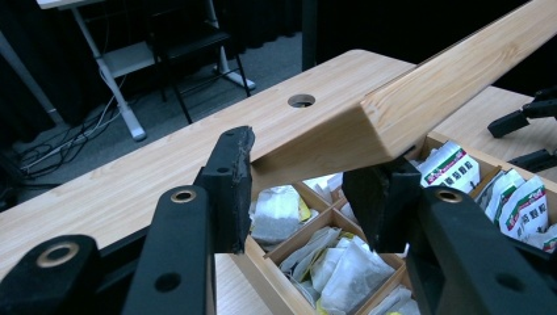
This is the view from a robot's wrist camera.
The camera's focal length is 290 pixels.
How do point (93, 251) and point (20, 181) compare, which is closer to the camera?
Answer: point (93, 251)
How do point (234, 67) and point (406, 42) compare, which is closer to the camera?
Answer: point (406, 42)
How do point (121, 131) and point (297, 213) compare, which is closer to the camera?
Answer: point (297, 213)
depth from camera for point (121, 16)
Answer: 6.0 ft
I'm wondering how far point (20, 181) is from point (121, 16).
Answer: 3.8 ft
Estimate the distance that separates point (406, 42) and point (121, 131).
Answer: 5.3 ft
